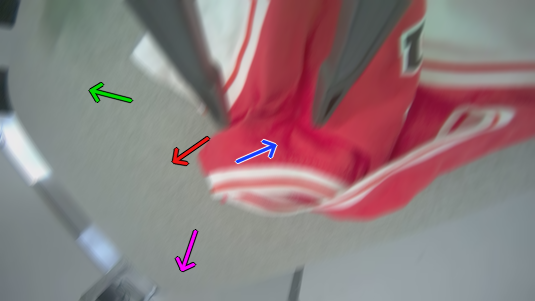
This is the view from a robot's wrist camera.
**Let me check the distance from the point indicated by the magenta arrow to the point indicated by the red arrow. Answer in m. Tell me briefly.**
Close to 0.213 metres.

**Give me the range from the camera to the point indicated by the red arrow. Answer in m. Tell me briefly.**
Depth: 0.226 metres.

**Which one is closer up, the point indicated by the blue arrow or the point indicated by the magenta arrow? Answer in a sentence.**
The point indicated by the blue arrow is closer to the camera.

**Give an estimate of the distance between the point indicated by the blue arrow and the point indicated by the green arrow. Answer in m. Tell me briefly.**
About 0.262 metres, straight-line.

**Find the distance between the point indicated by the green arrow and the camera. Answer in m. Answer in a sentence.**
It's about 0.244 metres away.

